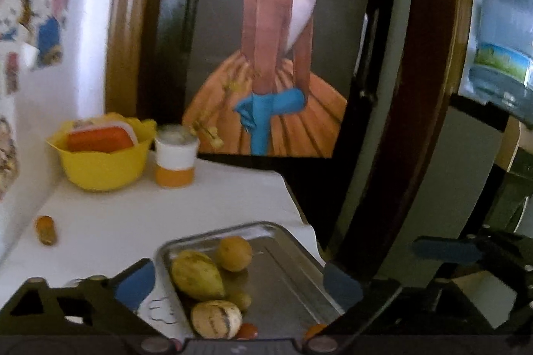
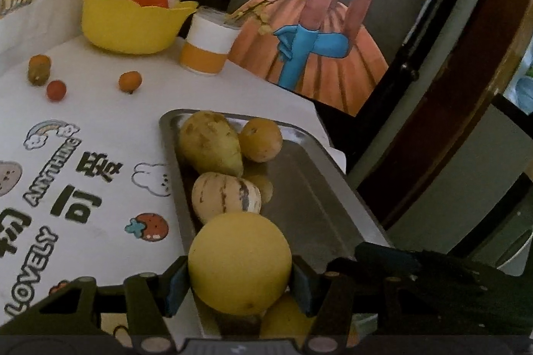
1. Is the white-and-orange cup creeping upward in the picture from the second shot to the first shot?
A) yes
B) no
B
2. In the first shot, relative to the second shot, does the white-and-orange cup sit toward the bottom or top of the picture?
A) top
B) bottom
B
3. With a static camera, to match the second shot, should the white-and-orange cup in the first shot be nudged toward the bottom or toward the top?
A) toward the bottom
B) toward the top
B
